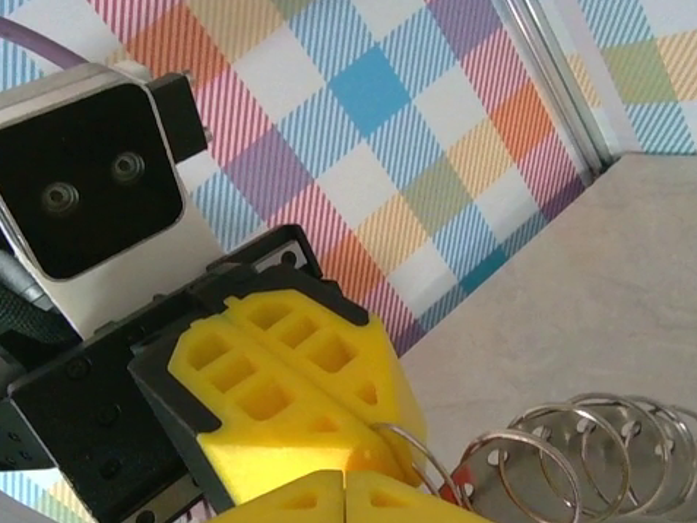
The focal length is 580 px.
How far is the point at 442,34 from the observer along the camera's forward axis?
2.585ft

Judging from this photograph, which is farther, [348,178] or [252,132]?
[348,178]

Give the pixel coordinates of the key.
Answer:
[458, 476]

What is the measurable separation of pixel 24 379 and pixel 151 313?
0.035 metres

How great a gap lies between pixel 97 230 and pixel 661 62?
0.754 meters

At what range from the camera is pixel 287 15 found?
711 millimetres

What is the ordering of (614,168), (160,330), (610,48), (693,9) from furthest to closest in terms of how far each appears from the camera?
(614,168) → (610,48) → (693,9) → (160,330)

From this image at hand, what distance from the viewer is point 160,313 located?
15.5 cm

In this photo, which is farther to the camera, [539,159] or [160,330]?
[539,159]

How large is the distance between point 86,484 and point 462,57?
2.534 ft

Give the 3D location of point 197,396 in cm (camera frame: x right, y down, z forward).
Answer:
(-3.2, 2.9, 12.2)

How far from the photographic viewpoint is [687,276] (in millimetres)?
593

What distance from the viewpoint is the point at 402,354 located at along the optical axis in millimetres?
856

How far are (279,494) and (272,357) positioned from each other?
0.166 ft

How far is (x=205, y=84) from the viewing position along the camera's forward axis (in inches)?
27.14

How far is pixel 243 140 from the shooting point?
717 mm

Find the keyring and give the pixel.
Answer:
[574,485]

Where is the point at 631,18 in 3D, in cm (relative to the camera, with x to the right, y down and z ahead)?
(33.8, -29.0, 69.9)

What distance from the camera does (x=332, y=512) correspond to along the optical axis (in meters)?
0.075
